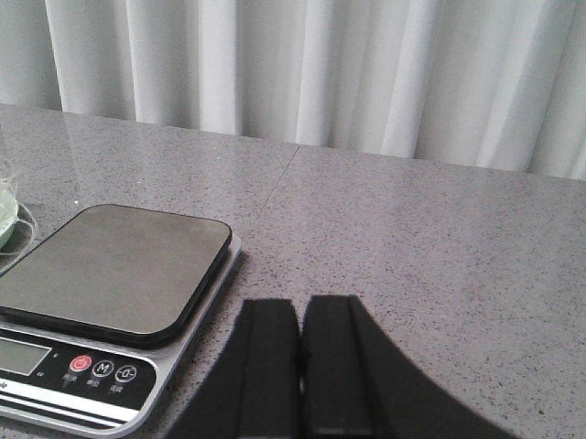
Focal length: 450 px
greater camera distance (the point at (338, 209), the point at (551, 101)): point at (551, 101)
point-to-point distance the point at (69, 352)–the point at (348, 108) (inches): 20
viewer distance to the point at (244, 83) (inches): 27
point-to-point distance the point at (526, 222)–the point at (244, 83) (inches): 17
